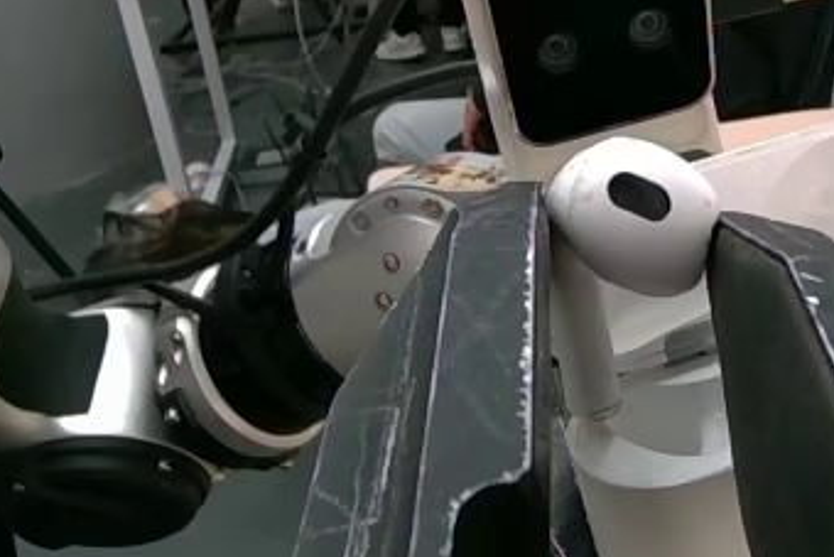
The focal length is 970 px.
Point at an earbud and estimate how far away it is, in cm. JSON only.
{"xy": [631, 207], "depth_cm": 9.7}
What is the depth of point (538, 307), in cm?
7.1
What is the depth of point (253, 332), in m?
0.297
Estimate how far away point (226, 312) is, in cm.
30.2
